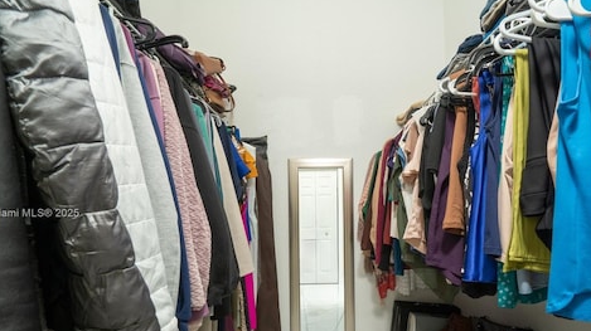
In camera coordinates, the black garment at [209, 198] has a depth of 90.5cm.
